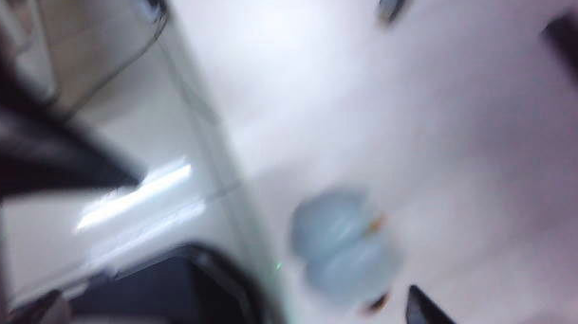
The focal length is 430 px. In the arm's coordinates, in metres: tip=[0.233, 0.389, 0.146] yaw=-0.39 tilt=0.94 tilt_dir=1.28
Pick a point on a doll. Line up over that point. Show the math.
Doll: at (345, 249)
Where the gripper would land: (296, 298)
Offset right in the picture ≈ 0.024 m
Offset up in the picture ≈ 0.015 m
Picture right, in the arm's axes = (cos(yaw), sin(yaw)) = (cos(-0.39), sin(-0.39)) = (0.925, -0.380)
Picture up, in the arm's axes = (-sin(yaw), cos(yaw)) = (0.380, 0.925)
Move = offset right * picture right + offset up * picture up = 0.024 * (0.925, -0.380) + 0.015 * (0.380, 0.925) = (0.028, 0.005) m
New position = tip + move = (0.233, 0.389) + (0.028, 0.005) = (0.261, 0.394) m
Distance to move = sqrt(0.028^2 + 0.005^2) = 0.028 m
Lined up to begin with (within 0.02 m)? 0.028 >= 0.02, so no
